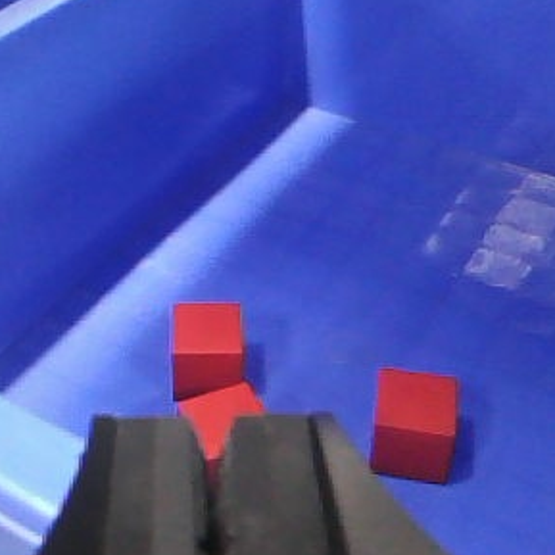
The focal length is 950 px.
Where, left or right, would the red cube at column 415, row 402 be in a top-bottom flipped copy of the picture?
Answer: Right
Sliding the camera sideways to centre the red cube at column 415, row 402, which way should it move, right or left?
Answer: Right
